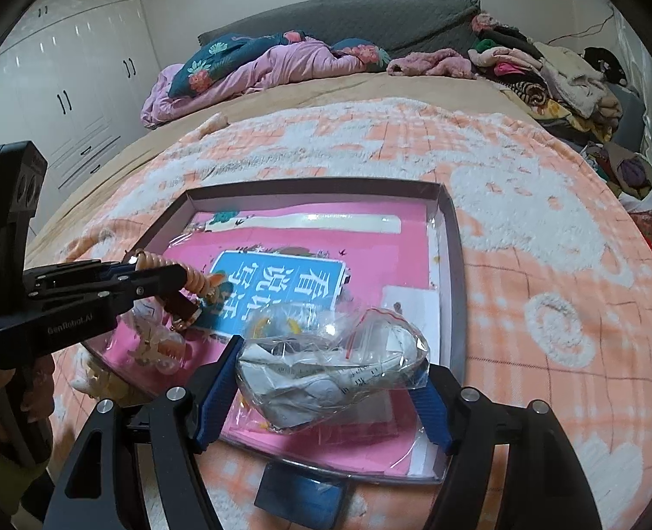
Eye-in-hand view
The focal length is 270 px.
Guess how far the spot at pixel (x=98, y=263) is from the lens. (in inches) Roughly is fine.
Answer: approximately 6 inches
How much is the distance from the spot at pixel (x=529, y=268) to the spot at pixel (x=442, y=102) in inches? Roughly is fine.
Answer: approximately 24 inches
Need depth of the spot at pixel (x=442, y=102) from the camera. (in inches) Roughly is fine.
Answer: approximately 22 inches
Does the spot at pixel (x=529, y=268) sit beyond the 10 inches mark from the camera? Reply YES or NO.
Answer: NO
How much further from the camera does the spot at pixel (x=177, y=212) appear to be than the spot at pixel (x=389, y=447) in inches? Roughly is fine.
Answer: approximately 7 inches
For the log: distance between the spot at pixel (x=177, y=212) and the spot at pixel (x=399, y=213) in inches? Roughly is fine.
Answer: approximately 10 inches
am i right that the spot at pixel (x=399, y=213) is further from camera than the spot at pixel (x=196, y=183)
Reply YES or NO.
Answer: NO
